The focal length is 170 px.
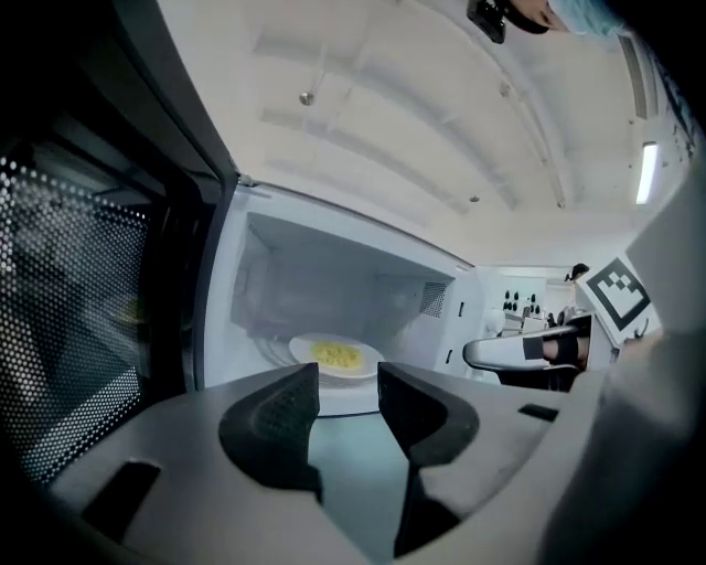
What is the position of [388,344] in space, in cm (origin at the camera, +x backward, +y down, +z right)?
(-35.0, 13.9, 8.1)

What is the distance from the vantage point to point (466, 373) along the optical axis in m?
0.220

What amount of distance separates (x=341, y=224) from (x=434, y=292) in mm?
201

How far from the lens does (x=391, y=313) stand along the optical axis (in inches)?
14.63

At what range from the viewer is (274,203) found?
14.2 cm

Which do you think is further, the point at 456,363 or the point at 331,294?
the point at 331,294

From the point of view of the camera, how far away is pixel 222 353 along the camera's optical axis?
0.134 m

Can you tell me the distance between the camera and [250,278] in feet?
1.068

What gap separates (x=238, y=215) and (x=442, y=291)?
29.3 cm

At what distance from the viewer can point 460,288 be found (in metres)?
0.240

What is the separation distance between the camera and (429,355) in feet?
0.813

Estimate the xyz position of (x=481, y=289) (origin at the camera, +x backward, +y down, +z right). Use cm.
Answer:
(-23.0, 1.2, 21.0)

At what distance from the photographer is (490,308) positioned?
22.7cm

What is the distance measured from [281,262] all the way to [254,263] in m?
0.084

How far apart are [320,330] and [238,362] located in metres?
0.267

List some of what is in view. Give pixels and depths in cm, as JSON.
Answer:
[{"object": "round white plate", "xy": [300, 352], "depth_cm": 23.4}]

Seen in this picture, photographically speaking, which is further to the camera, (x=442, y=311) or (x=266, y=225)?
(x=442, y=311)
